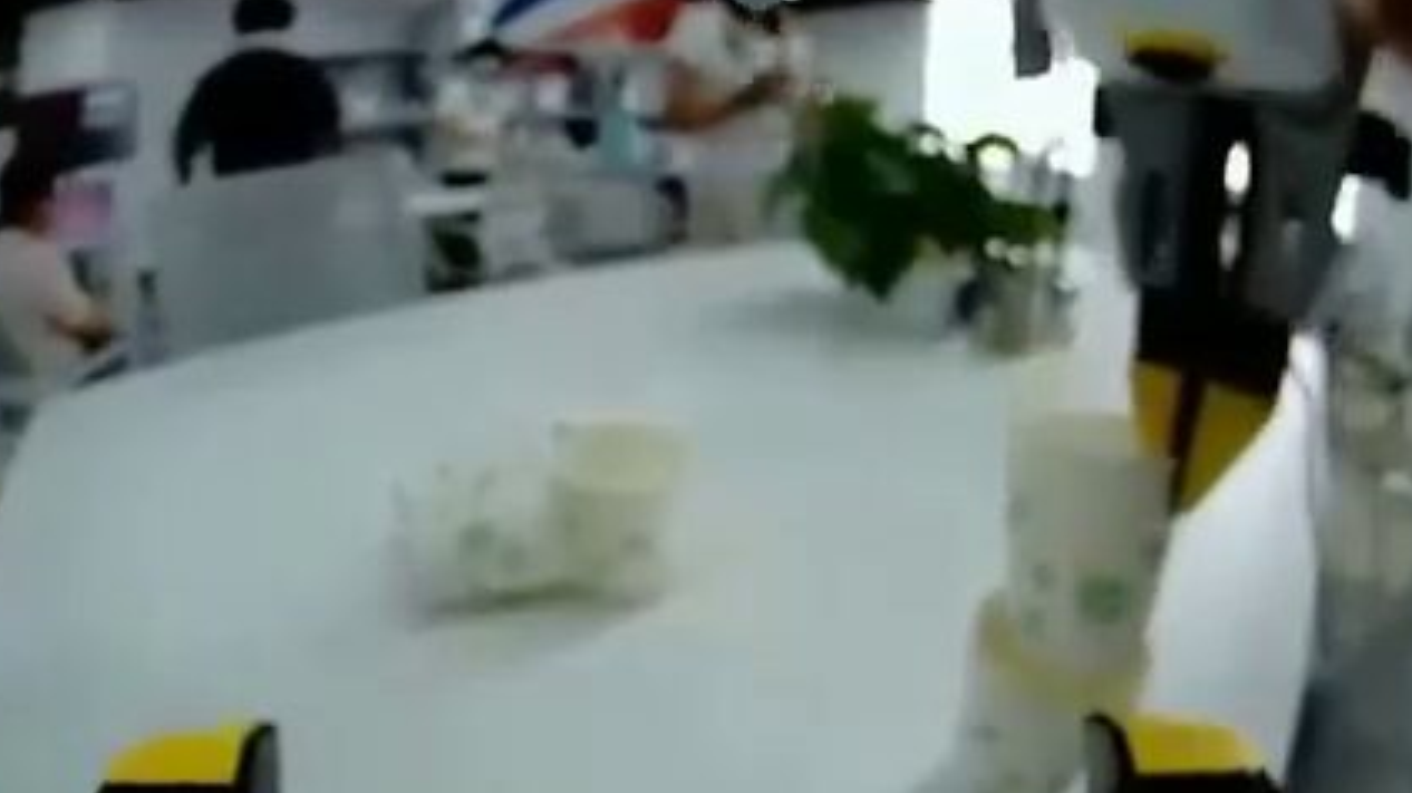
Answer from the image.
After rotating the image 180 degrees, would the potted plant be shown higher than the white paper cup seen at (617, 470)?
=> No.
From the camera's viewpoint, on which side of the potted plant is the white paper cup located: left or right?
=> Left.
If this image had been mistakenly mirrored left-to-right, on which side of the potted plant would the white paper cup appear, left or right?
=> Right.
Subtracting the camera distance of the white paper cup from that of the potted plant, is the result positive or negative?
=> Positive.
